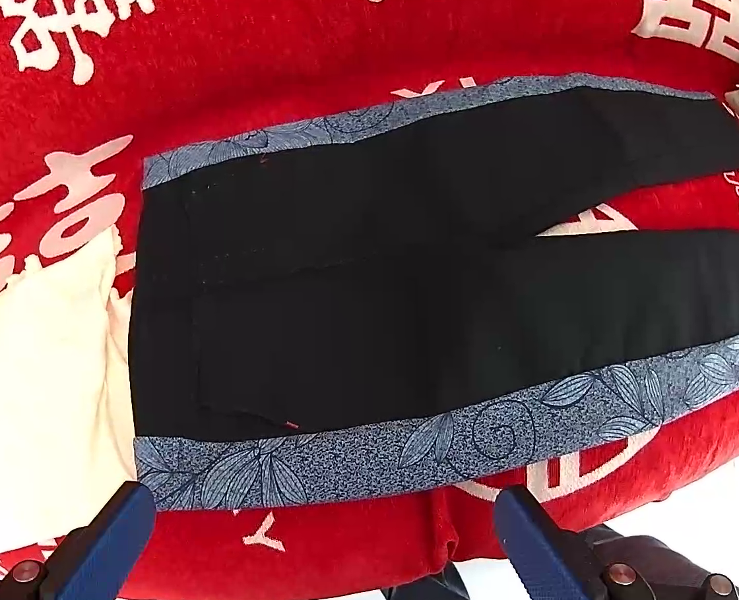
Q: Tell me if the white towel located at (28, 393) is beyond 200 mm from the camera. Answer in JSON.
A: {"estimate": true}
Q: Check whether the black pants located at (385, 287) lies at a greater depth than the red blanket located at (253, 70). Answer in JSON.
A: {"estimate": false}
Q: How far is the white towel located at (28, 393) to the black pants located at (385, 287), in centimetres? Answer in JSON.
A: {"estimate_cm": 40.4}
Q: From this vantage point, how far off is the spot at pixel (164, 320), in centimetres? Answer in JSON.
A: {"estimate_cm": 34.2}
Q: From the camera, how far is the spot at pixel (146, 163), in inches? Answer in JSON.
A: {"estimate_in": 16.6}
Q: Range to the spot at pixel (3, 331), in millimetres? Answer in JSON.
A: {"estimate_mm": 359}
